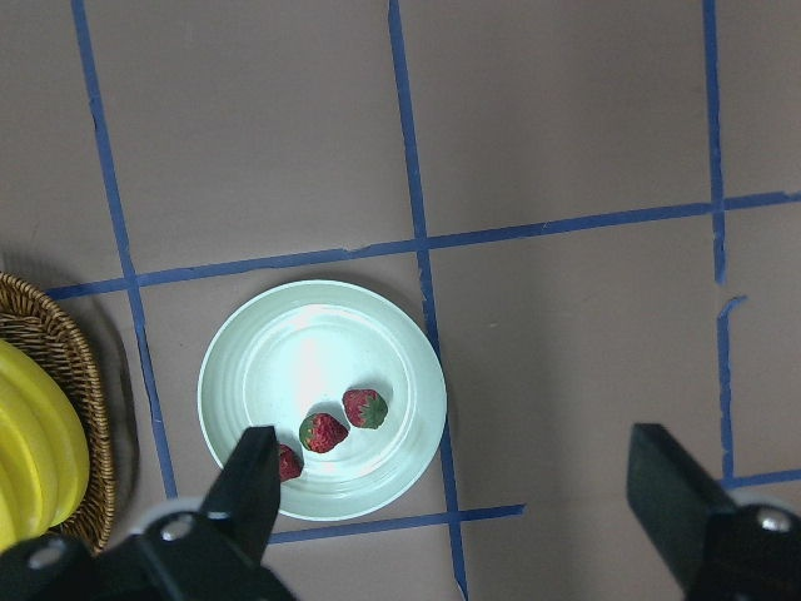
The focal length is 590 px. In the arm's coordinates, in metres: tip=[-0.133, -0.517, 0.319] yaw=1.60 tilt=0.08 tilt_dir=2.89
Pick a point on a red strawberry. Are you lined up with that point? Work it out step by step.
Red strawberry: pixel (366, 406)
Spot straight below the gripper: (425, 294)
Offset right in the picture ≈ -0.048 m
Offset up in the picture ≈ -0.083 m
Picture right, in the arm's axes = (cos(yaw), sin(yaw)) = (cos(1.60), sin(1.60)) = (-0.029, 1.000)
Picture up, in the arm's axes = (-sin(yaw), cos(yaw)) = (-1.000, -0.029)
Move = offset right * picture right + offset up * picture up = -0.048 * (-0.029, 1.000) + (-0.083) * (-1.000, -0.029) = (0.084, -0.046) m
New position = tip + move = (-0.133, -0.517) + (0.084, -0.046) = (-0.049, -0.563) m
Length of the move = sqrt(0.084^2 + (-0.046)^2) = 0.096 m
Lined up (within 0.02 m)? 0.096 >= 0.02, so no
